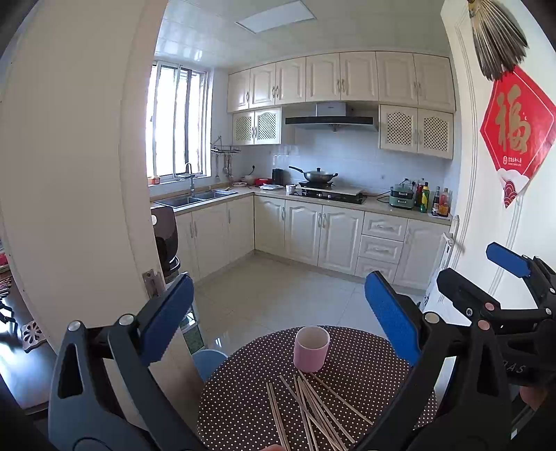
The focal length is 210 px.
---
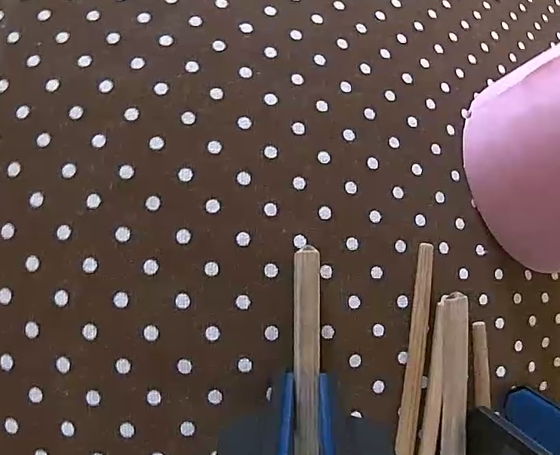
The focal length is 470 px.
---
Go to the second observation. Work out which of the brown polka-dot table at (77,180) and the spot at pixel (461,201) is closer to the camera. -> The brown polka-dot table at (77,180).
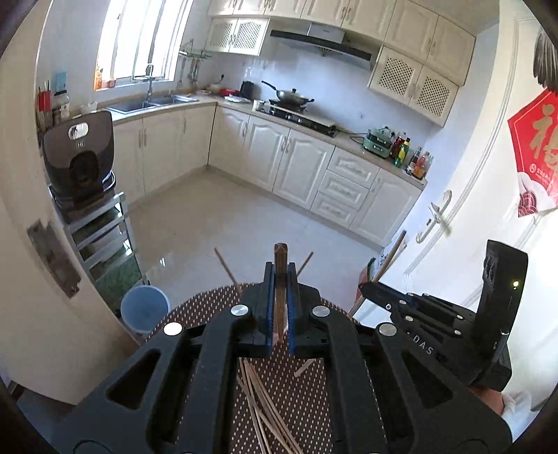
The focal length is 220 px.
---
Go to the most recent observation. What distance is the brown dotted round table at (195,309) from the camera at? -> 0.4 meters.
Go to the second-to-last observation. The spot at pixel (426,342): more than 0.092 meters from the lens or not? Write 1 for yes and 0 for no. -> 1
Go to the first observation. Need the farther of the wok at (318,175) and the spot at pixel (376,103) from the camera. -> The wok at (318,175).
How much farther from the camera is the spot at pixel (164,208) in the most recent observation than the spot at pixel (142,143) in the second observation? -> 1.5 meters.
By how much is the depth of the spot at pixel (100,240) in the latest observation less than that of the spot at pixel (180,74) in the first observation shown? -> 1.2 meters.
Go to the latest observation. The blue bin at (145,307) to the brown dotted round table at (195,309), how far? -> 0.7 meters.
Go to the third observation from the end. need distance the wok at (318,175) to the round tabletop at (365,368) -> 1.9 meters.
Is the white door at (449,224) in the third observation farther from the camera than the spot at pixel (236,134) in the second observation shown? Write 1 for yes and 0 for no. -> 1
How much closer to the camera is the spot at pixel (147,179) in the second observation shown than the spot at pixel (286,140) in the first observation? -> 2.3 meters.
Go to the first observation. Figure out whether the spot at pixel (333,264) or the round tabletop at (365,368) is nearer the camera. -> The round tabletop at (365,368).
